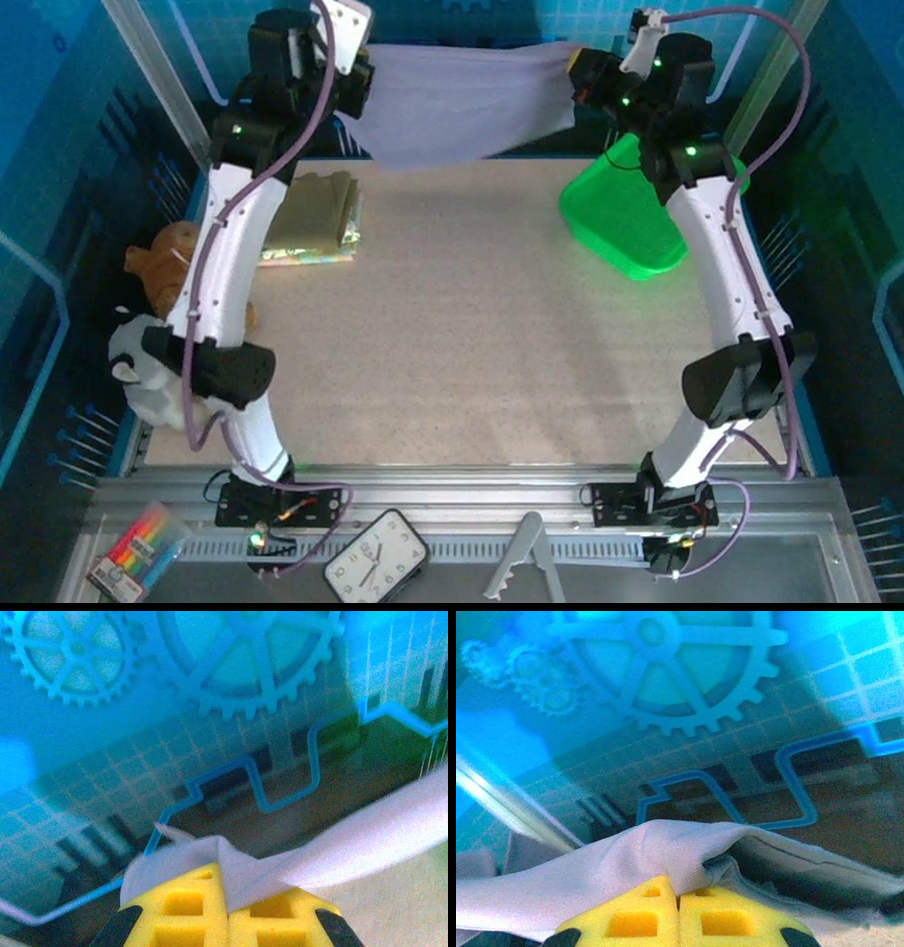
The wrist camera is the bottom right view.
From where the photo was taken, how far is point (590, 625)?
1.232 ft

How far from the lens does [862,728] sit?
348 millimetres

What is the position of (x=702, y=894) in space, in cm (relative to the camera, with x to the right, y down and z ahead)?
(0.6, 2.9, 8.1)

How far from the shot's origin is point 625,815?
0.653 meters

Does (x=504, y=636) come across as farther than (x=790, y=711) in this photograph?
Yes

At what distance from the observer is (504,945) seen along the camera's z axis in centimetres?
73.6

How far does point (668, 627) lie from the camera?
0.344 meters

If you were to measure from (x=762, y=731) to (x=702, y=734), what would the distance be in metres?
0.080

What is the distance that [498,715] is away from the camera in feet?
1.857

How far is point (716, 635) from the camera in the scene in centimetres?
33.3

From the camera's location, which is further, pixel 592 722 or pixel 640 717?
pixel 592 722

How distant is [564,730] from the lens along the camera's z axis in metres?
0.529

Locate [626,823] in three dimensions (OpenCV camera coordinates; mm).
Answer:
(-113, 92, 673)

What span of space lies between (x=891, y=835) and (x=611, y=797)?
46.2cm

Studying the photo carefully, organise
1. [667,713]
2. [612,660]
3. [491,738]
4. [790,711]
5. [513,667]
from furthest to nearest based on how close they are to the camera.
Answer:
[491,738] > [513,667] > [667,713] > [612,660] > [790,711]

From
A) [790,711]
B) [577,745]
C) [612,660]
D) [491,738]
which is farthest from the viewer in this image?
[491,738]

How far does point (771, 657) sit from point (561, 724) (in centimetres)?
34.8

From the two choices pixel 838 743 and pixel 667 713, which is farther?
pixel 667 713

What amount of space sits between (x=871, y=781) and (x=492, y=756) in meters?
0.697

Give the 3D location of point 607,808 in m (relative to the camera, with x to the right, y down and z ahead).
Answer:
(-0.149, 0.060, 0.658)

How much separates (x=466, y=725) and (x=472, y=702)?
84 mm

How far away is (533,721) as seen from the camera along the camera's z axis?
1.781ft

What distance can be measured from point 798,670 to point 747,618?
0.074 m
